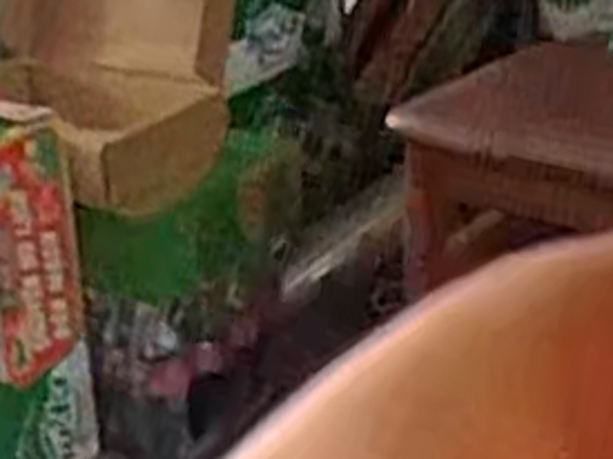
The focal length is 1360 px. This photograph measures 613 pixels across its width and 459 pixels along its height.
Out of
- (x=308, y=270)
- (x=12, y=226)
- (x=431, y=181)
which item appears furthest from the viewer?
(x=308, y=270)

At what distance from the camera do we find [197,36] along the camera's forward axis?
1.518 metres

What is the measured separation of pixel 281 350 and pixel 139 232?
0.232 meters

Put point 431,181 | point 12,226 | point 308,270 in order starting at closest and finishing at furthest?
point 431,181, point 12,226, point 308,270

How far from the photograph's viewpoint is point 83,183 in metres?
1.326

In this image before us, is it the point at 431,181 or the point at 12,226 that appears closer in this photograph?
the point at 431,181

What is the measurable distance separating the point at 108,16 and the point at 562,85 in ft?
2.081

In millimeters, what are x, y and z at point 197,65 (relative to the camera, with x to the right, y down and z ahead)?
(-125, -188, 1546)

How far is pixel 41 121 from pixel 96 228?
12.3 centimetres

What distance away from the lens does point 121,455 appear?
142.9cm

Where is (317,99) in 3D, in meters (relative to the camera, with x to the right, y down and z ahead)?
(0.014, -0.167, 1.739)

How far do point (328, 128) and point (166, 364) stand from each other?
0.509m

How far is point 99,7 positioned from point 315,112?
317 mm

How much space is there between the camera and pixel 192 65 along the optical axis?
5.086ft

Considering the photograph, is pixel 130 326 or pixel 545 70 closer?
pixel 545 70

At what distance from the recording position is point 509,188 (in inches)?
44.51

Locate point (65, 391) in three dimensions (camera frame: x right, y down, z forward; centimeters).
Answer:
(-24.6, 16.5, 138.1)

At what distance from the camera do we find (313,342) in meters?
1.552

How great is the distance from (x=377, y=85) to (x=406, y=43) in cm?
10.0

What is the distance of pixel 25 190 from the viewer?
51.19 inches

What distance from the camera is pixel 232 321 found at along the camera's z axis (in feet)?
4.717

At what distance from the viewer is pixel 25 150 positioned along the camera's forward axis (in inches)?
50.82

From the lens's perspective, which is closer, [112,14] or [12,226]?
[12,226]
